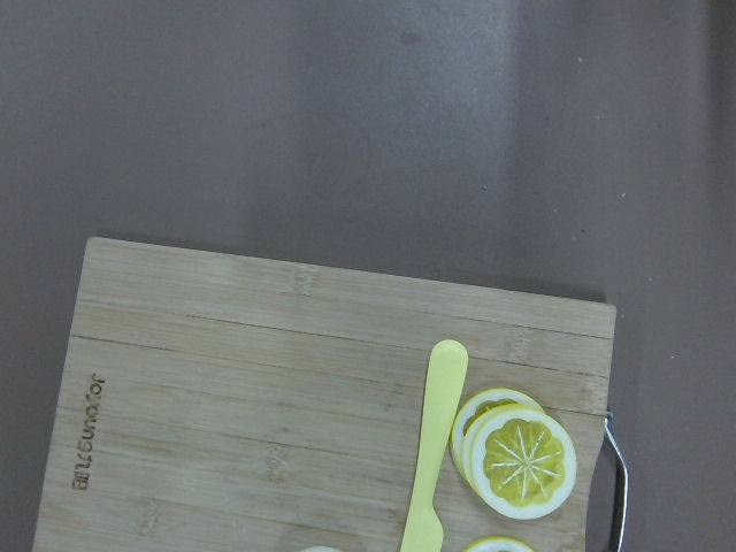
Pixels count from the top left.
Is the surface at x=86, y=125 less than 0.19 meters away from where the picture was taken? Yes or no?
No
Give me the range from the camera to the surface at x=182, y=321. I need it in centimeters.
Roughly 32.9 centimeters.
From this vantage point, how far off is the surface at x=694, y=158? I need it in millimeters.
About 333 millimeters from the camera.
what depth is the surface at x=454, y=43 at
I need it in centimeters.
Estimated at 35.0 centimeters.
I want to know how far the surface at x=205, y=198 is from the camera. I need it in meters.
About 0.352 meters from the camera.
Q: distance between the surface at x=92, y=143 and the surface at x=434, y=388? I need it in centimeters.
Looks like 27.9 centimeters.
